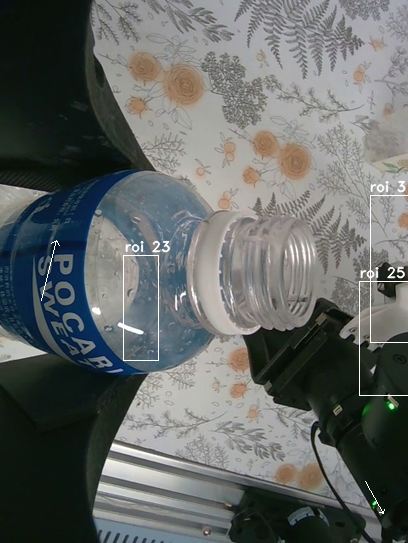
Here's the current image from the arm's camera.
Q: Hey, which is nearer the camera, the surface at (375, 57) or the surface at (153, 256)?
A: The surface at (153, 256).
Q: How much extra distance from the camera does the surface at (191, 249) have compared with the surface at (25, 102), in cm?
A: 2.9 centimeters.
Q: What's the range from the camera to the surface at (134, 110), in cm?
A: 33.2 centimeters.
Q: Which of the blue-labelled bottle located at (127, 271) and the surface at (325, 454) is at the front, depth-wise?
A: The blue-labelled bottle located at (127, 271).
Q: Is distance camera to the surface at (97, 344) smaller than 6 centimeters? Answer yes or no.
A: No.
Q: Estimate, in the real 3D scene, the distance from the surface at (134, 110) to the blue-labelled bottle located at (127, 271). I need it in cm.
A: 28.6 centimeters.
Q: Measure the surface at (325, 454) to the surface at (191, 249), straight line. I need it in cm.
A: 45.9 centimeters.
